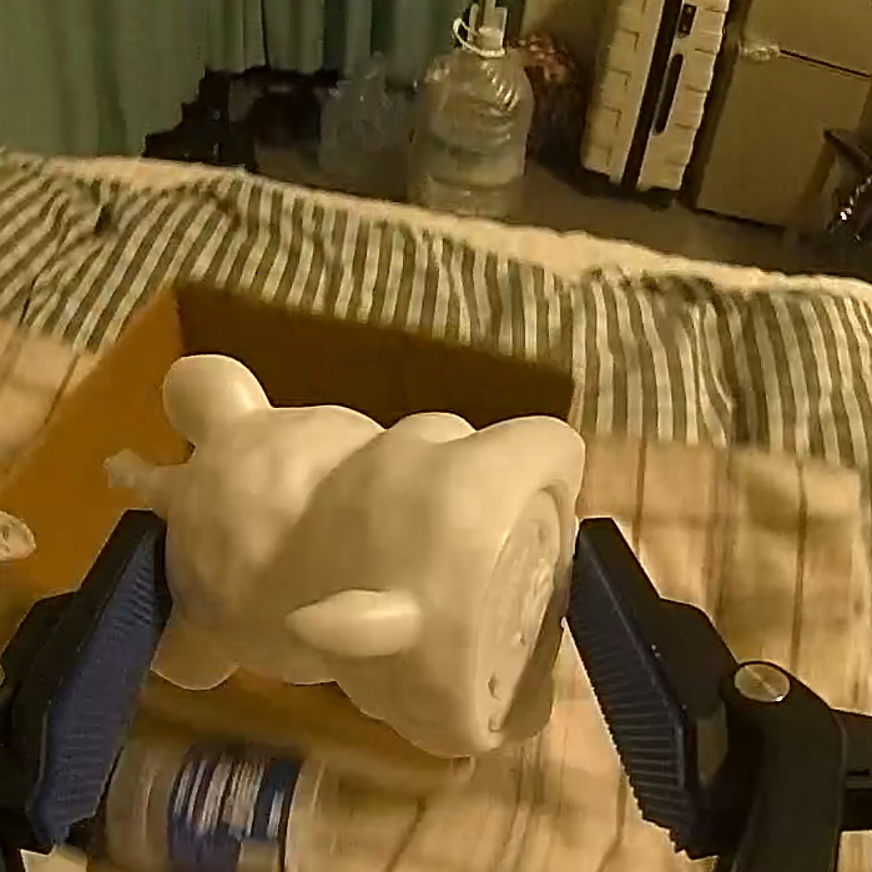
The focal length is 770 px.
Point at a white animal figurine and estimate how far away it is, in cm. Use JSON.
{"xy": [402, 561], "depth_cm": 8.9}
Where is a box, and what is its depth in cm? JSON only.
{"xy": [311, 359], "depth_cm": 39.9}
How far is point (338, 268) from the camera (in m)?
0.54
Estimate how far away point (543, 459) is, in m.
0.10
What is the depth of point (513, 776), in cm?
30.0
